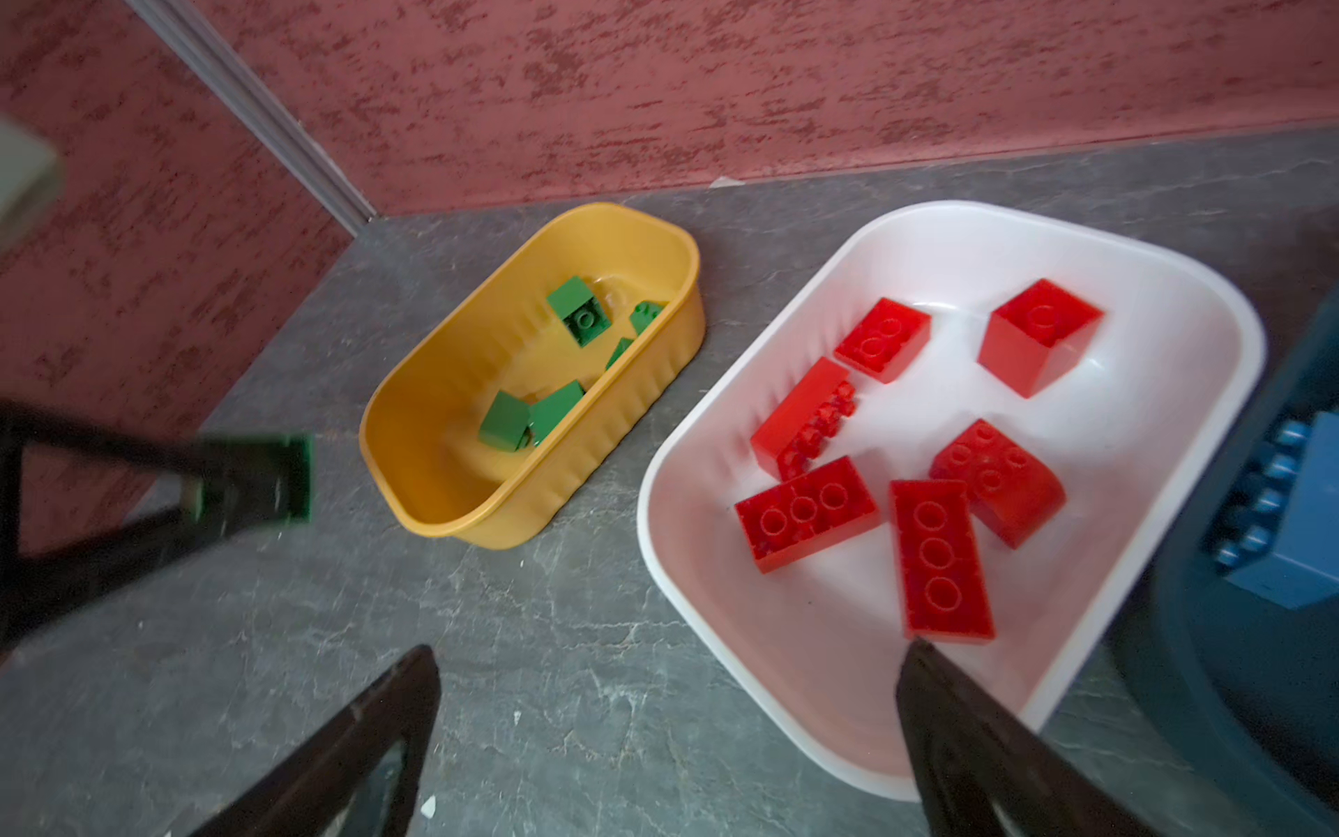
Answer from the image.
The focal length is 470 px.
If a gripper is opened to exactly fit the small red plastic brick at [816, 510] and then used on the yellow tub at [443, 388], would the opening be too wide or too narrow? -> too narrow
Swinging the camera to the left, is the yellow tub at [443, 388] lost from view earlier or later than the middle of the current shot? -> later
Which one is the better candidate to be covered up by placing the other over it, the yellow tub at [443, 388] or the small red plastic brick at [816, 510]? -> the small red plastic brick
